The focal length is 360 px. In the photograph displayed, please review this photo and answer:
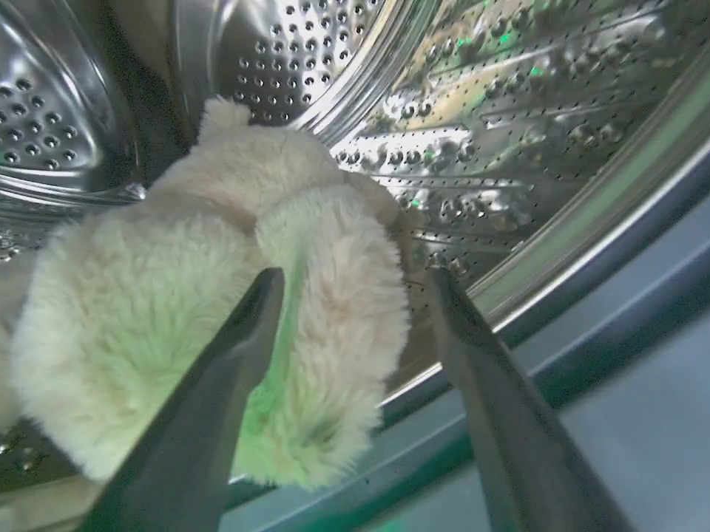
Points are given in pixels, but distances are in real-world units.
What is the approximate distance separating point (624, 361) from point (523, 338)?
0.033 meters

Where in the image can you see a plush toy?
[187,311]

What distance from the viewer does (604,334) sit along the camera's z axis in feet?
0.405

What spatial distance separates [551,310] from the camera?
13.6 centimetres

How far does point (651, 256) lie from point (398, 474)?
0.388 feet

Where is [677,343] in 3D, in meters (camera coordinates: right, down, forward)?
(0.101, 0.024, 0.110)

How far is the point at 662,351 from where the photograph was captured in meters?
0.112

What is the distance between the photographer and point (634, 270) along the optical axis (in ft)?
0.397

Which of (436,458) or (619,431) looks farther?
(436,458)

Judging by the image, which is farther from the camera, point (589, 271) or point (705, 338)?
point (589, 271)

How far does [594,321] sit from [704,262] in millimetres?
37

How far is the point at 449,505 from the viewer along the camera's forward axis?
126 millimetres

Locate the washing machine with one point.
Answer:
(542,103)

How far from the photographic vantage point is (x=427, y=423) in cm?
14.2

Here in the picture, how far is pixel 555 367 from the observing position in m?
0.130

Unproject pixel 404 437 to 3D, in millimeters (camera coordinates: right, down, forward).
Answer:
(19, 67, 141)

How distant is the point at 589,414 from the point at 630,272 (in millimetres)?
51

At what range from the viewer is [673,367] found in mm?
109
